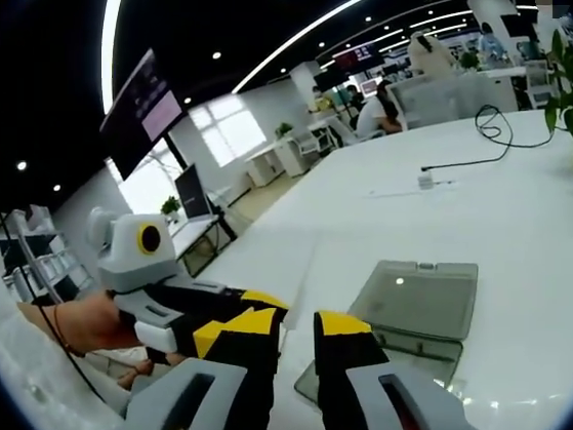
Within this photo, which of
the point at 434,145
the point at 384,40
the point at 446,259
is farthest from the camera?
the point at 384,40

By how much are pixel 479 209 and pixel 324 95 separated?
420.1cm

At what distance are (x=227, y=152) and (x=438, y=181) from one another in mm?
5287

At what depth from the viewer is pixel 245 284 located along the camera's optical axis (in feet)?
1.763

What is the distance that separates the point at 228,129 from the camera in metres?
5.167

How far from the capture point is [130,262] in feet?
0.466

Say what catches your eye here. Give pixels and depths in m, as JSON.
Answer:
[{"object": "open plastic box", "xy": [430, 307], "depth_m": 0.210}]

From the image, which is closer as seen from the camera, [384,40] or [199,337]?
[199,337]

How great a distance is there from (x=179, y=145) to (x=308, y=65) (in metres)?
4.010

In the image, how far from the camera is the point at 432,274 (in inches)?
9.79

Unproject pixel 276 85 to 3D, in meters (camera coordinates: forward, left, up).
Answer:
(5.872, 0.361, 3.998)

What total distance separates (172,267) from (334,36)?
19.560ft

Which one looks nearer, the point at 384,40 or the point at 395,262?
the point at 395,262

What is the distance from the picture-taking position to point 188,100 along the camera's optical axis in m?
4.306

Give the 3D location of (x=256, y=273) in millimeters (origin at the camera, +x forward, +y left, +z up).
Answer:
(556, 79, -154)

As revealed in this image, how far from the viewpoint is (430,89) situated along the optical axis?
0.760m

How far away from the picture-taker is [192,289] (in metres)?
0.179

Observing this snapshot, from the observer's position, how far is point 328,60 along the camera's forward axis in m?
4.828
